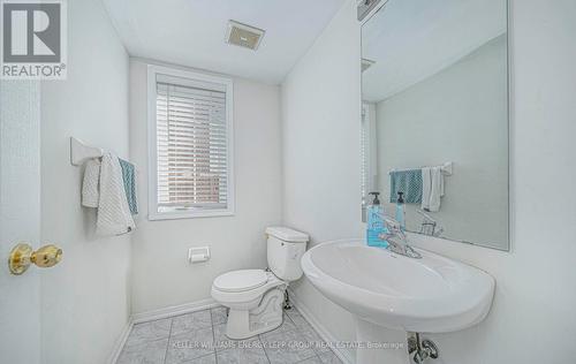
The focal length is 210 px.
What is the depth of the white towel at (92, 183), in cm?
103.0
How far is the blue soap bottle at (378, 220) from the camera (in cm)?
102.1
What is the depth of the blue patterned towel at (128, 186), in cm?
140.7
